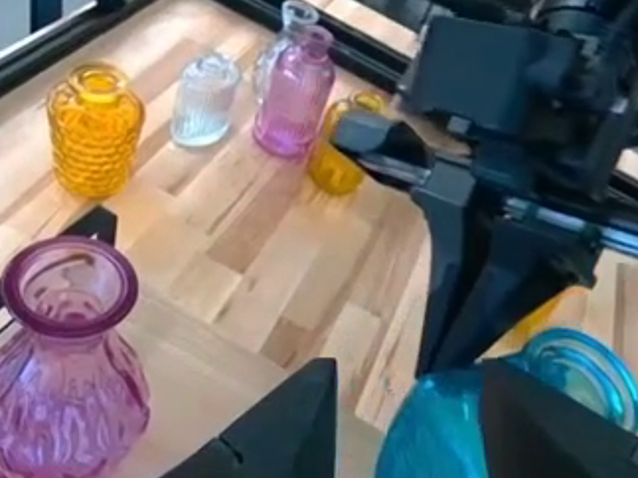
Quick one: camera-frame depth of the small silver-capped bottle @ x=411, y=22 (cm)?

can't see any small silver-capped bottle

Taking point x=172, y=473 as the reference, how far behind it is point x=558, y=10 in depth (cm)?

18.4 cm

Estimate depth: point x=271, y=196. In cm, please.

62.8 cm

